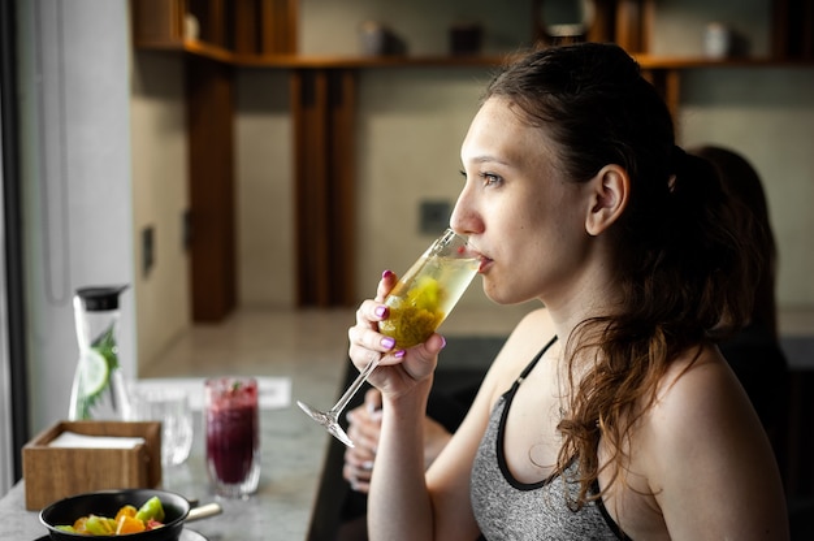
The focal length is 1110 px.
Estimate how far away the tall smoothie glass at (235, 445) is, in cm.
191.5
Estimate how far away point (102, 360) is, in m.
1.98
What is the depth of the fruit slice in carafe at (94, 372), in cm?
196.7
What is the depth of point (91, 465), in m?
1.74
